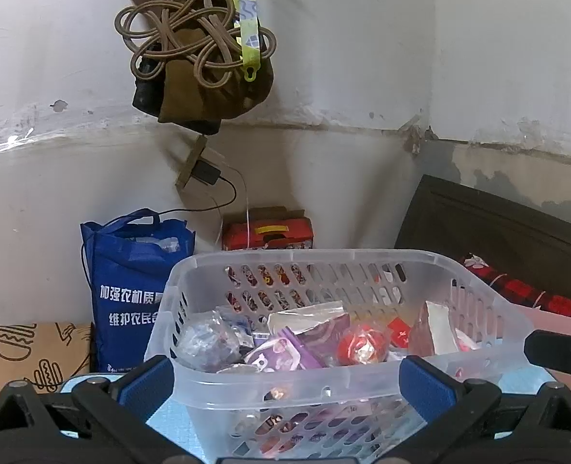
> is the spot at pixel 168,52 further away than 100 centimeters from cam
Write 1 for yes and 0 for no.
0
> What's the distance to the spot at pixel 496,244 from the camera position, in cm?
97.4 centimeters
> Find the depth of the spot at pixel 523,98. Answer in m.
0.908 meters
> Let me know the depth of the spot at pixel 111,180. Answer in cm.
78.1 centimeters
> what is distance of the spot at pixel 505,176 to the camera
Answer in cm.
101.0 centimeters
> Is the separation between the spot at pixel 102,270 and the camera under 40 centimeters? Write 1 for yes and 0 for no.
0
